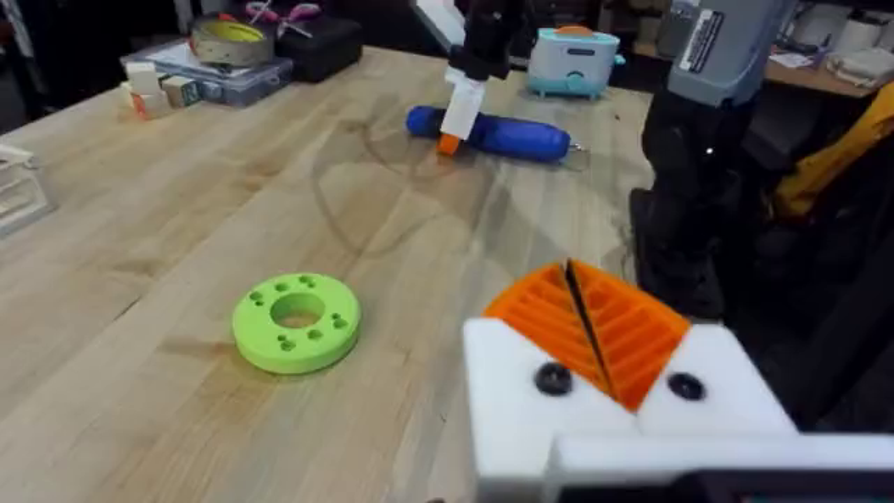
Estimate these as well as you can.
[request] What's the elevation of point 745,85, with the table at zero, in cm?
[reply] approx. 17.3 cm
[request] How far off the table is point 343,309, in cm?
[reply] approx. 1.9 cm
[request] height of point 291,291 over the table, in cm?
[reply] approx. 1.9 cm
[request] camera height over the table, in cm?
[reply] approx. 27.8 cm
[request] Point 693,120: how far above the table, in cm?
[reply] approx. 14.1 cm
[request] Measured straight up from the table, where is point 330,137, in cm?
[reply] approx. 0.0 cm
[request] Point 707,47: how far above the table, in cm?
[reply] approx. 19.3 cm
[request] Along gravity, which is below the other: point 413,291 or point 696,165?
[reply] point 413,291
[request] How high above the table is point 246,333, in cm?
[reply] approx. 1.8 cm
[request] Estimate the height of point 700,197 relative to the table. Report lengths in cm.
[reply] approx. 8.4 cm
